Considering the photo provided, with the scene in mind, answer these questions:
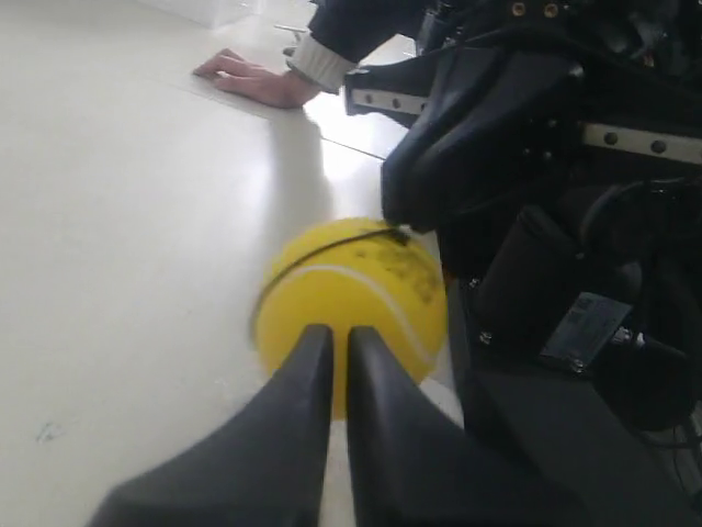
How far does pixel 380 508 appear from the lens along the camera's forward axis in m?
0.058

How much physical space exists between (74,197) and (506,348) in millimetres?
354

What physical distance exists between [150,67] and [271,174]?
1.000 feet

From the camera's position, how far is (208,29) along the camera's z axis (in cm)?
105.0

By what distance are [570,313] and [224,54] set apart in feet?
2.071

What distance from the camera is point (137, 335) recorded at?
332 millimetres

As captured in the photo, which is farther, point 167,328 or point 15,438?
point 167,328

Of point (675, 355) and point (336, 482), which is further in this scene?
point (675, 355)

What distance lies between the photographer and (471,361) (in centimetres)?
37.3

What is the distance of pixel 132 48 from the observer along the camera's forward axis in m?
0.795

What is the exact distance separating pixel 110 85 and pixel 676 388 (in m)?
0.656

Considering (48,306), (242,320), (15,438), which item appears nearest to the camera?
(15,438)

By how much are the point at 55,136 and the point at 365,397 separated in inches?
20.43

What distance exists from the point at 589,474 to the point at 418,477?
0.312 metres

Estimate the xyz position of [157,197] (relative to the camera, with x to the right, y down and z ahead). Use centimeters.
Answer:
(-16.7, -3.6, 47.5)

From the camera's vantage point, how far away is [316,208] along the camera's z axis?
1.807 feet

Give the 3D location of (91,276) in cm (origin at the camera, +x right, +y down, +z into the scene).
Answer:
(-17.2, 2.5, 36.5)

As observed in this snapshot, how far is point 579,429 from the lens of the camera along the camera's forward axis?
0.350m

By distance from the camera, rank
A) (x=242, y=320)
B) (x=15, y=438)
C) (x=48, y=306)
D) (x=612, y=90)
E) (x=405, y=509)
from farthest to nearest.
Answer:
1. (x=242, y=320)
2. (x=48, y=306)
3. (x=15, y=438)
4. (x=612, y=90)
5. (x=405, y=509)

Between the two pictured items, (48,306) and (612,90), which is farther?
(48,306)

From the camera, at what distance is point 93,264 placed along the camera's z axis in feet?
1.230

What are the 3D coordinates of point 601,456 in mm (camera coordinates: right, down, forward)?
(155, 133, 334)

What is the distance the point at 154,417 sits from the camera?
0.945ft
